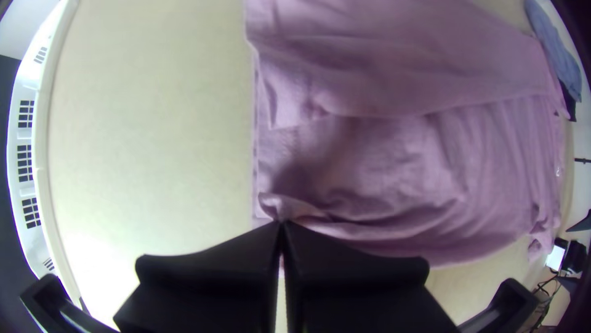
What is the Euclidean distance between the spot at (x=333, y=283) and the spot at (x=282, y=111)? Give it in metres. Tell me briefly. -> Around 0.11 metres, point to point.
I want to know how far the spot at (x=435, y=272) is from the camera. Give it in metres. Tell me briefly. -> Roughly 0.13 metres.
Along the viewing direction, how far away is the spot at (x=333, y=283)? Give it in metres. Tell me briefly. -> 0.04 metres from the camera.
